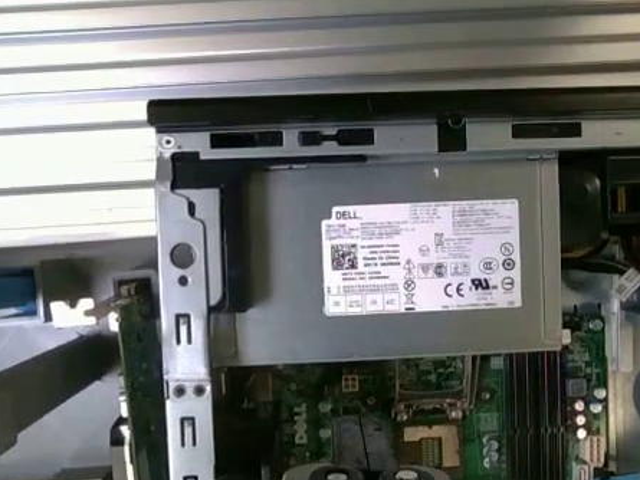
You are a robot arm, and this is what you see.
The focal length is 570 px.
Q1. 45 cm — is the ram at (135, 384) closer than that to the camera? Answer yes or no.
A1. Yes

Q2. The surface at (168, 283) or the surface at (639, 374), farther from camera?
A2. surface at (639, 374)

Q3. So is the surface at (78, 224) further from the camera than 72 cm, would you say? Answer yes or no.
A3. No

